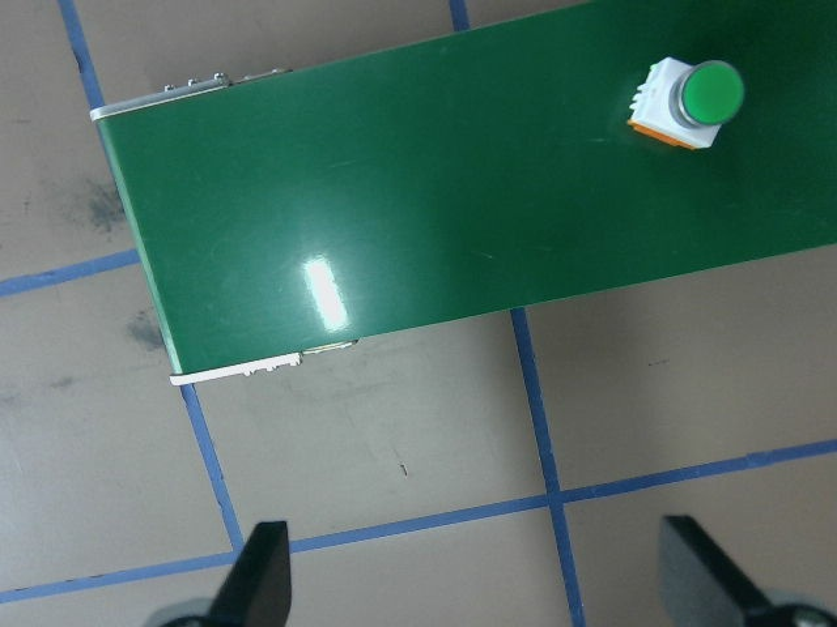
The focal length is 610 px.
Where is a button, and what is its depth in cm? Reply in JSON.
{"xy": [691, 102], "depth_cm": 28.6}
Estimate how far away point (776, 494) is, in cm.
43.1
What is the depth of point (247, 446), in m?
0.44
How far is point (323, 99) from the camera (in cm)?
32.4
